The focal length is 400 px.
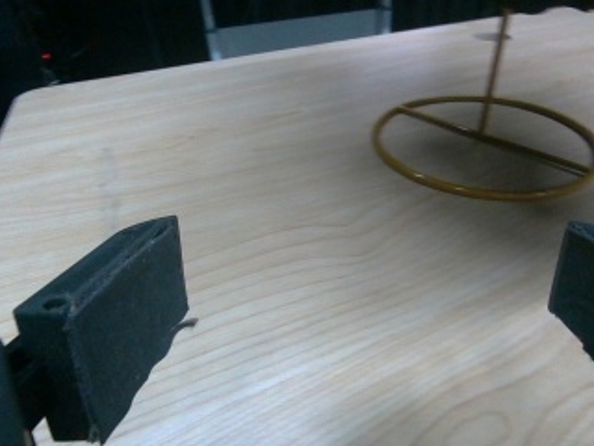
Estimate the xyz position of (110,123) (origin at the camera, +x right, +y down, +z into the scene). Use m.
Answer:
(-0.162, -0.087, 0.366)

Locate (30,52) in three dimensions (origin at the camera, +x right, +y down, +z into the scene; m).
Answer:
(-0.786, -0.504, 1.258)

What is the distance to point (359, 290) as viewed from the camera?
0.18 meters

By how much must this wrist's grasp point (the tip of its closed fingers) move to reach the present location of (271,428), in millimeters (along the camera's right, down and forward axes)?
(-27, 61, 23)

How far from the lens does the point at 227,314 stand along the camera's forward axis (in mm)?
177

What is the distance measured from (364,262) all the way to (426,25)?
2.51m

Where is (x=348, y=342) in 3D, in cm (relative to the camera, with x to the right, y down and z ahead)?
(2.0, 4.8, 15.9)

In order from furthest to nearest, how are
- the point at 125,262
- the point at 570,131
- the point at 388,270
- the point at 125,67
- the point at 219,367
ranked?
the point at 125,67
the point at 570,131
the point at 388,270
the point at 219,367
the point at 125,262

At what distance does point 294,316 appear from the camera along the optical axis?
0.17 meters

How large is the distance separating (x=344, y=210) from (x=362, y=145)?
3.28 inches

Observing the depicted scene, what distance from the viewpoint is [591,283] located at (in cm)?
7.7

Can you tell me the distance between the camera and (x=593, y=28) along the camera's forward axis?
1.689ft

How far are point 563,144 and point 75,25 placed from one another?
69.33 inches

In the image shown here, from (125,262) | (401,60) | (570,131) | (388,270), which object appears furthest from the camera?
(401,60)

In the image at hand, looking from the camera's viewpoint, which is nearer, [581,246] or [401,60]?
[581,246]

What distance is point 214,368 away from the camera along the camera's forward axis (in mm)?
156

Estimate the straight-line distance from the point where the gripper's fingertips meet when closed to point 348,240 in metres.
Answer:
0.10

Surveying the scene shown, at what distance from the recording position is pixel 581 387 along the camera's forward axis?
0.13m

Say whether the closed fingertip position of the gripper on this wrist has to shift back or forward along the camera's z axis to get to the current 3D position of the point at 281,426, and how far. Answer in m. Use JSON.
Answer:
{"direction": "forward", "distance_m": 0.023}

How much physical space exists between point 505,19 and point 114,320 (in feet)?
0.92

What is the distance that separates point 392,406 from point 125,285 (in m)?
0.10

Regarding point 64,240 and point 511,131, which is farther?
point 511,131

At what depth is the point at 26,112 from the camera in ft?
1.32

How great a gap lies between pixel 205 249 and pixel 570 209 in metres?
0.20

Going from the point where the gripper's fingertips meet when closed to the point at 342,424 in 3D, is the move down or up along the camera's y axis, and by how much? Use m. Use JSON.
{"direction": "down", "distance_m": 0.060}

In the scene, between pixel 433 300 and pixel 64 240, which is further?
pixel 64 240

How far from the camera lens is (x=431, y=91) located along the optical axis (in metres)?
0.37
